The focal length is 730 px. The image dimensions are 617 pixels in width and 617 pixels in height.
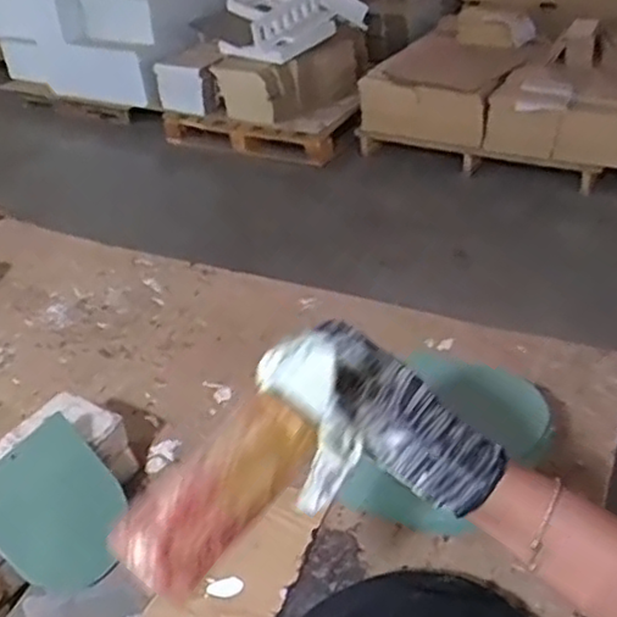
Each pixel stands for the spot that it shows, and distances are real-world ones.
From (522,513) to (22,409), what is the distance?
2.782ft

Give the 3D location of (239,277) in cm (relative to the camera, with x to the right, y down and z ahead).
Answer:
(-12.8, -5.5, 134.7)

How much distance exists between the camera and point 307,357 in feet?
1.39

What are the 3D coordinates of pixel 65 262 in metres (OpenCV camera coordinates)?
(-0.503, -0.092, 1.489)

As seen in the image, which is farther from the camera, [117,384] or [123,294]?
[123,294]

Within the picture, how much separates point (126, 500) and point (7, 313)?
557 mm

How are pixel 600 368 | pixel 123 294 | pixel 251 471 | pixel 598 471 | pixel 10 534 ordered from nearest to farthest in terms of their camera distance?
1. pixel 251 471
2. pixel 10 534
3. pixel 598 471
4. pixel 600 368
5. pixel 123 294

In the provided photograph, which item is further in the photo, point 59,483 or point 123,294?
point 123,294

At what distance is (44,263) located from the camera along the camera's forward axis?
148.9cm

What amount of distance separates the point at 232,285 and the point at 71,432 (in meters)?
0.52

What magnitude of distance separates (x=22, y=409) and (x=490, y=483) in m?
0.84

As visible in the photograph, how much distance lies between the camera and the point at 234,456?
1.362 ft

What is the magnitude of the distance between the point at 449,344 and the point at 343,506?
1.111 feet

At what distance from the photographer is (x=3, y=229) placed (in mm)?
1561

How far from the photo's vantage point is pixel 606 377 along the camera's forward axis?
105.0cm

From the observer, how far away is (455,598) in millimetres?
678

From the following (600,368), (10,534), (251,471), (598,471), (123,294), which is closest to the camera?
(251,471)

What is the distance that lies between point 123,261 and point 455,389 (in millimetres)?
836

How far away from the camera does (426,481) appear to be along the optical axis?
17.12 inches

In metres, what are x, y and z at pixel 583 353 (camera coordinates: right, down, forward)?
(0.405, 0.067, 1.090)

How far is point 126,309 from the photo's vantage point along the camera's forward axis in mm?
1308

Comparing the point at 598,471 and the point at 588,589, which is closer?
the point at 588,589

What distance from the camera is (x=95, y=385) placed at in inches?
43.12
